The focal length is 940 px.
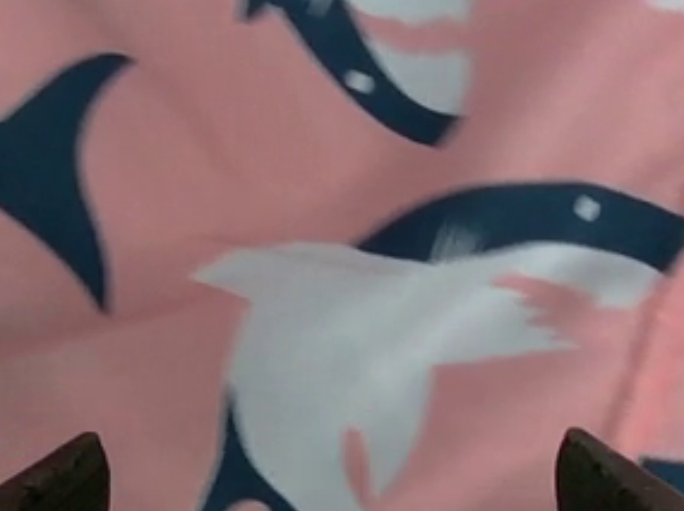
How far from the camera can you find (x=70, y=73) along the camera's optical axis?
8.24 inches

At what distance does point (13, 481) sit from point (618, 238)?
0.476ft

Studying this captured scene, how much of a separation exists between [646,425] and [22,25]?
16.6 centimetres

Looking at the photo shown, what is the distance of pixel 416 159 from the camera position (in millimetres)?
212

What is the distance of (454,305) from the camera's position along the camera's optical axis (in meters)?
0.213

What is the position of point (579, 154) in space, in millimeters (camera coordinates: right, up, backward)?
(53, 22, -214)

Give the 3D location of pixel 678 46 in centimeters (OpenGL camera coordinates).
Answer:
(7.6, 4.7, -21.7)

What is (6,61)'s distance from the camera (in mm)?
208

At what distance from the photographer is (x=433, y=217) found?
0.212 metres

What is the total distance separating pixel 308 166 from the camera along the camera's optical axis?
8.31 inches

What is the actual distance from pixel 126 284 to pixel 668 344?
125 millimetres

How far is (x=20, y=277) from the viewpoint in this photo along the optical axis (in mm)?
210

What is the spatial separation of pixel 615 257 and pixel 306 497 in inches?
3.53

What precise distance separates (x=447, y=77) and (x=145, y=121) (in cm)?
6.7

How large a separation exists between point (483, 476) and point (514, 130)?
0.079 m

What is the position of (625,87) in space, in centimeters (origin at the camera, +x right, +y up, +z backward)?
(6.3, 3.7, -21.5)

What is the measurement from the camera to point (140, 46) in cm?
21.0

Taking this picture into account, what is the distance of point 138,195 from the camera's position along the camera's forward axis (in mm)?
211
